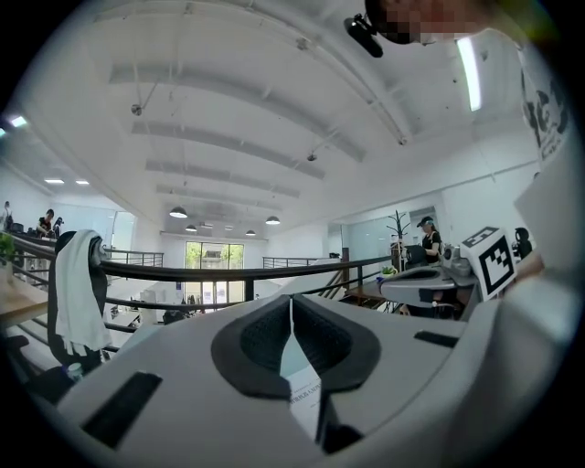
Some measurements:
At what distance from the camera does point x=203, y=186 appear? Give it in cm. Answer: 440.4 centimetres
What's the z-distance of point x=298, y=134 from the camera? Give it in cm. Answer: 288.3 centimetres
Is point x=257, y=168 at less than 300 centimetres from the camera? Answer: no
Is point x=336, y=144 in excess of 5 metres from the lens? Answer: no
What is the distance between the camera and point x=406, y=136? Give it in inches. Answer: 84.5 inches
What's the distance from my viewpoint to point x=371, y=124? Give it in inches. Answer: 89.9 inches
